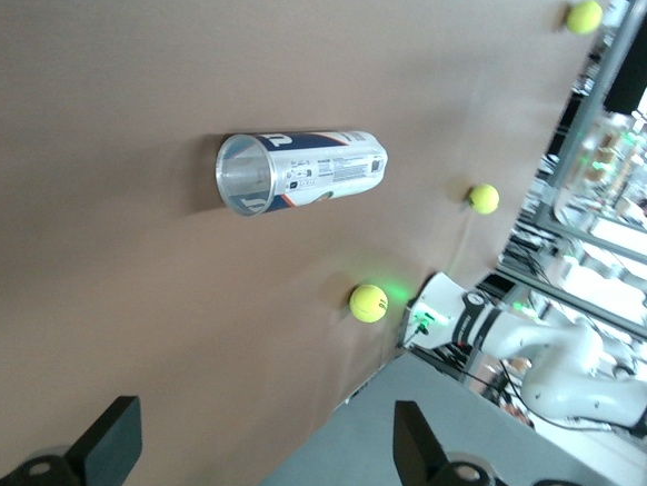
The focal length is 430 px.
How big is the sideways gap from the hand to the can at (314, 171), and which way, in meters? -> right 0.029 m
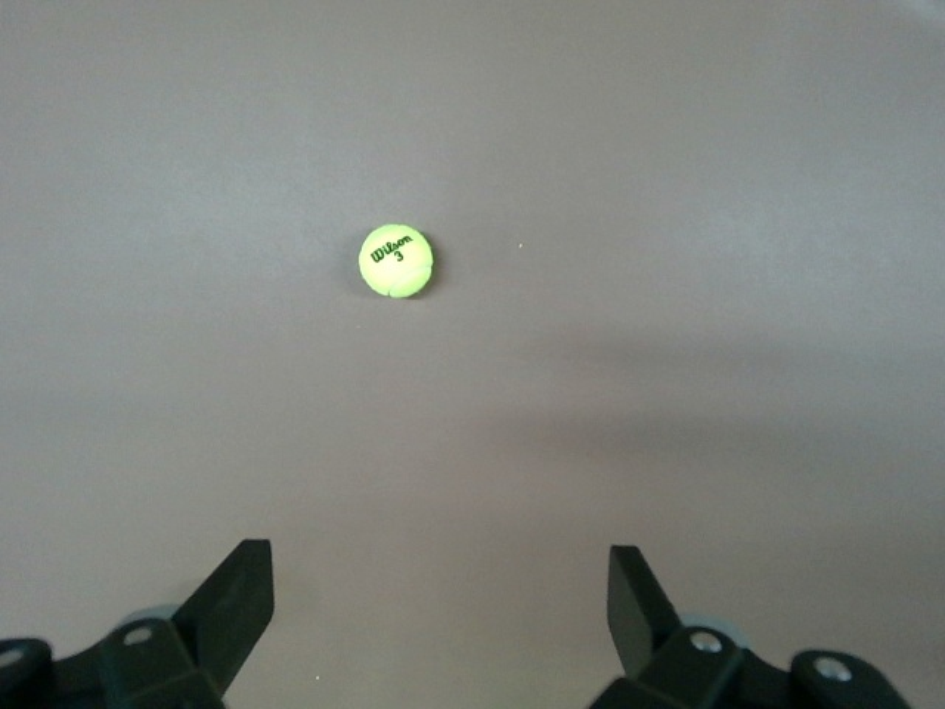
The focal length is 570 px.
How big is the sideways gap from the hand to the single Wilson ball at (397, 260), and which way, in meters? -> left 0.062 m
